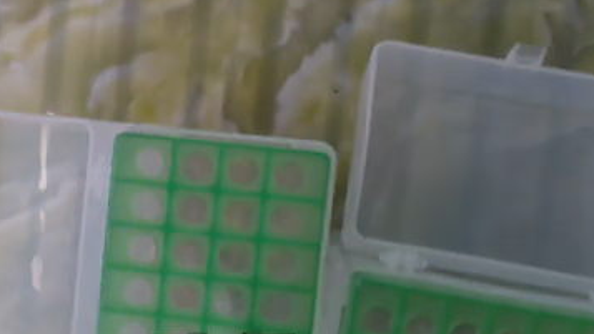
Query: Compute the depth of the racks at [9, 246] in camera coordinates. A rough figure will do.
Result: 41 centimetres
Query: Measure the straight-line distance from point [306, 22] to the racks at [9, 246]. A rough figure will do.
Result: 21 centimetres
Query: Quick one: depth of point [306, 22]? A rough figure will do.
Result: 41 centimetres
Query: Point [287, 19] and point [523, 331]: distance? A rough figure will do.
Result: 21 centimetres
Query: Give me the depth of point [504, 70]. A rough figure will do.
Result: 33 centimetres
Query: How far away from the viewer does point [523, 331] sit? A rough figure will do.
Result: 30 centimetres
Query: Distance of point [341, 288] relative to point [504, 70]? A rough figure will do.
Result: 12 centimetres
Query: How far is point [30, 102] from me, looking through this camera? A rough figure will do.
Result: 41 centimetres
